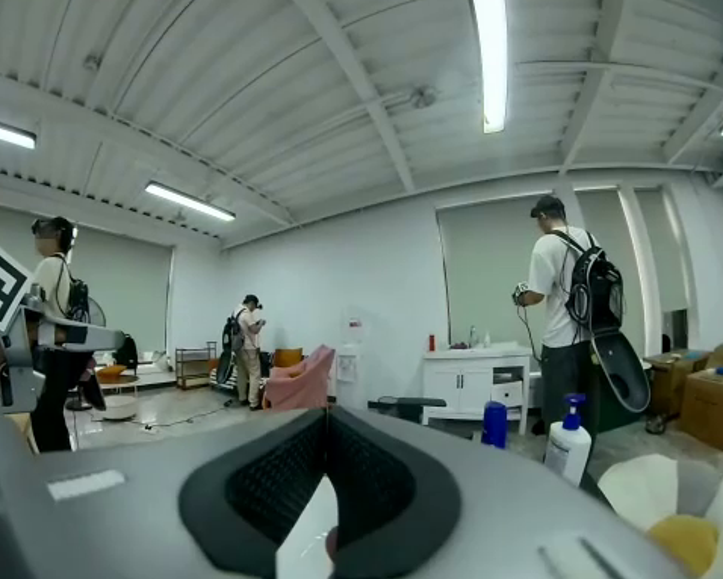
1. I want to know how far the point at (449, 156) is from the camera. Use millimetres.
2296 mm
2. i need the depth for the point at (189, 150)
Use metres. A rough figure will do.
1.69 m
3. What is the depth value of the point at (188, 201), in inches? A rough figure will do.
79 in
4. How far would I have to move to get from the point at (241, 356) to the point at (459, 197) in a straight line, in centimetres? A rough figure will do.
337 cm
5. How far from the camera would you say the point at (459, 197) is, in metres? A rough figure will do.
2.69 m
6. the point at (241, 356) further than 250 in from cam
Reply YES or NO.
NO
